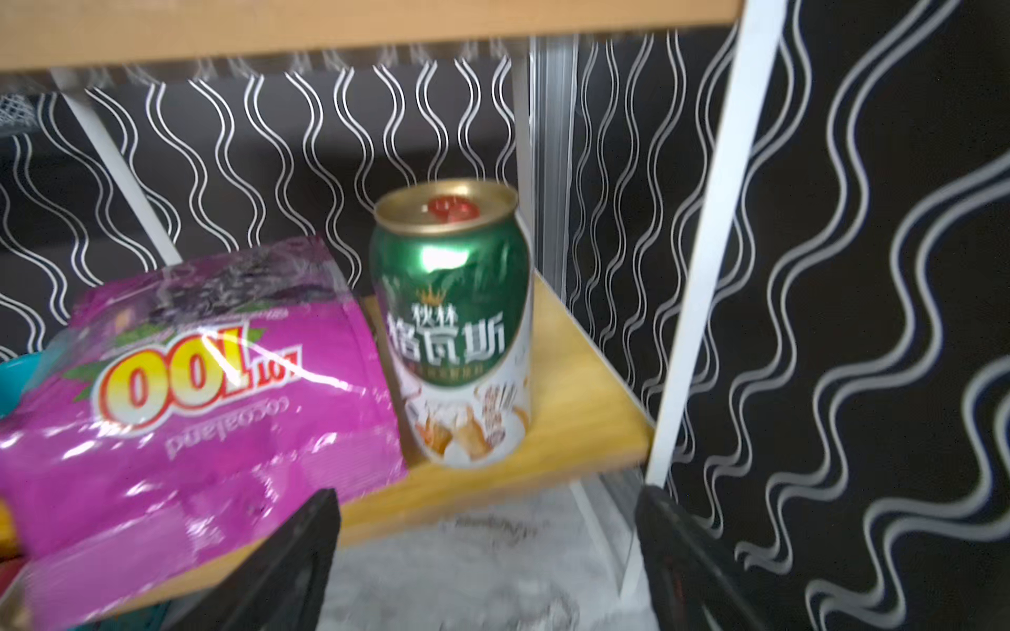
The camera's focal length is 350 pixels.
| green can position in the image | 454,322 |
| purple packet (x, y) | 191,383 |
